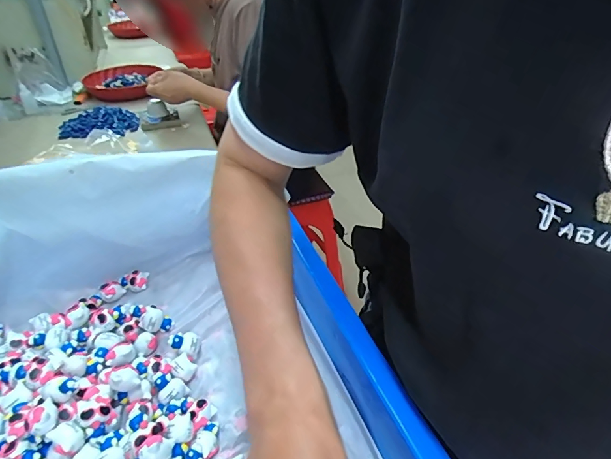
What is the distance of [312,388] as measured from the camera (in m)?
0.251

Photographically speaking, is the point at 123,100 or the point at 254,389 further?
the point at 123,100

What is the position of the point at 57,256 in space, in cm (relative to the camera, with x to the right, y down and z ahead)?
(-27.9, 3.0, 46.7)

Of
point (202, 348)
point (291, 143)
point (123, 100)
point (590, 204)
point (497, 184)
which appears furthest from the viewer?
point (123, 100)

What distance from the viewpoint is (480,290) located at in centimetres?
20.5

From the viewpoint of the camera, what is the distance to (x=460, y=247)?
7.95 inches

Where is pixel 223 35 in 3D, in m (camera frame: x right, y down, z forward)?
(-0.183, -0.436, 0.918)

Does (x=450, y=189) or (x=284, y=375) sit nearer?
(x=450, y=189)

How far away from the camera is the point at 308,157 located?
1.039ft

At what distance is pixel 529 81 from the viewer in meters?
0.149

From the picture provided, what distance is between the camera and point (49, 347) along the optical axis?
413 mm

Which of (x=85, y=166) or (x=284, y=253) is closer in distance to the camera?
(x=284, y=253)

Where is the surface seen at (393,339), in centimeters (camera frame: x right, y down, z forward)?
(6.1, 7.6, 28.7)

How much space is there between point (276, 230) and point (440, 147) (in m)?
0.168

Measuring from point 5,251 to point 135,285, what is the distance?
13.7 cm

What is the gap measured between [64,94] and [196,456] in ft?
3.890

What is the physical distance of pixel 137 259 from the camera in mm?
510

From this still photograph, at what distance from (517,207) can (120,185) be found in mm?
399

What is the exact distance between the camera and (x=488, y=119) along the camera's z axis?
163 millimetres

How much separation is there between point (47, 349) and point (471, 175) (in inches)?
16.71

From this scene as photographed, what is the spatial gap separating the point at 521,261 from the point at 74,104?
1292 millimetres

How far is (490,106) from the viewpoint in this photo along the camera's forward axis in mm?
161

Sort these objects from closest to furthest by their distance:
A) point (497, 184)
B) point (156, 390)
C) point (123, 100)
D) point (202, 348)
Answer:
point (497, 184) → point (156, 390) → point (202, 348) → point (123, 100)
